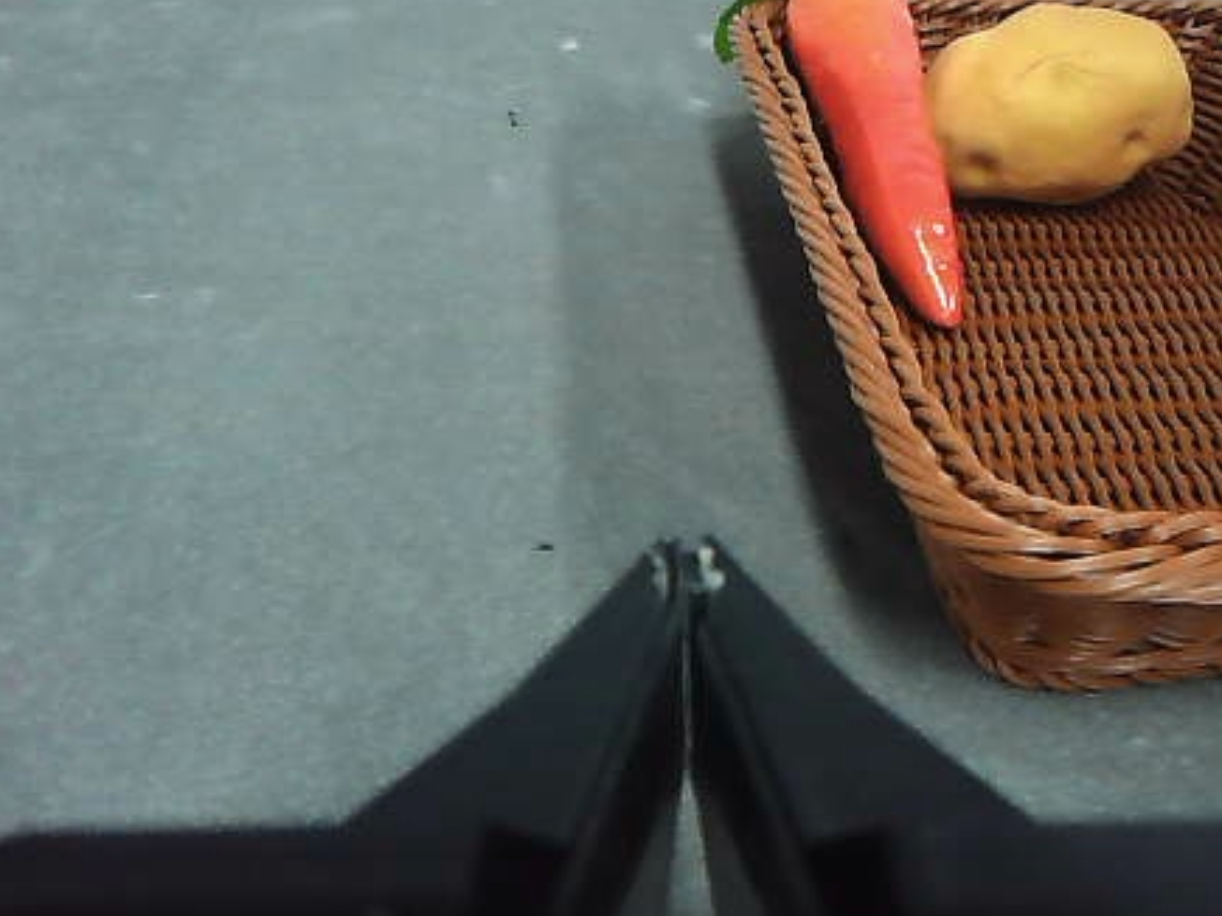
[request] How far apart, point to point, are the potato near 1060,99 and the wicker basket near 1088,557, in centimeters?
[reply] 21.9
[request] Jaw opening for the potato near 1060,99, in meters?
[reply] 0.085
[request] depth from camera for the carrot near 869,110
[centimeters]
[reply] 39.1
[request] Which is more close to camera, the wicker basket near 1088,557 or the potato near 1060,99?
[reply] wicker basket
